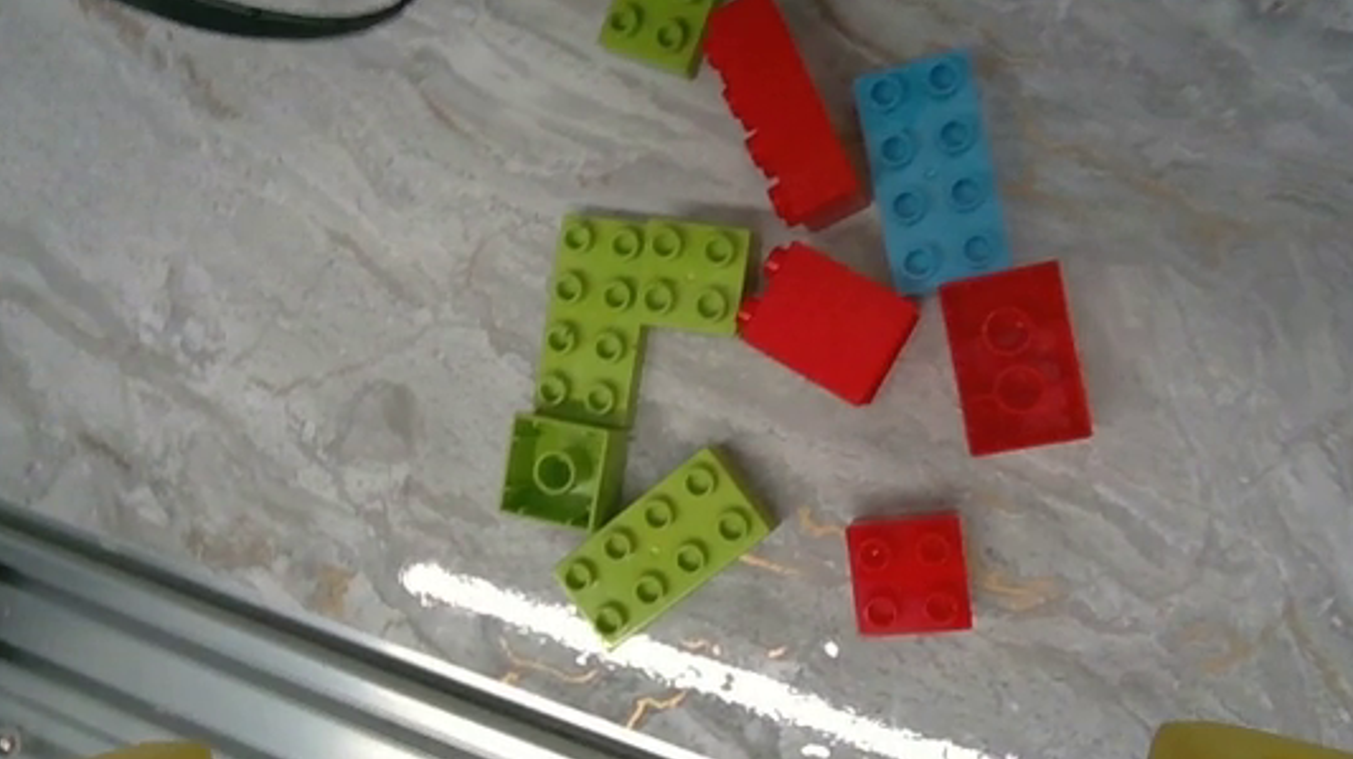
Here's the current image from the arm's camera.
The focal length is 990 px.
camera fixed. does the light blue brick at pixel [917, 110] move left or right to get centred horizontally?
left
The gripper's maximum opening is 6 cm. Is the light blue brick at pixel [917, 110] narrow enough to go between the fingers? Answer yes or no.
yes
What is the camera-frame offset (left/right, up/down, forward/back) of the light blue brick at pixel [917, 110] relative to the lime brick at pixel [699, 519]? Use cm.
6.0 cm to the right / 11.5 cm up / 1.8 cm back
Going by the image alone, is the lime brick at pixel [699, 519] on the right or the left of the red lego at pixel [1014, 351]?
left
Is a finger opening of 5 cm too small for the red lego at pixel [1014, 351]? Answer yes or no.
no
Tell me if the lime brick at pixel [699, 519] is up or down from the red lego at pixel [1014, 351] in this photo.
down
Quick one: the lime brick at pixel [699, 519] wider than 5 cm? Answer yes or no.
no
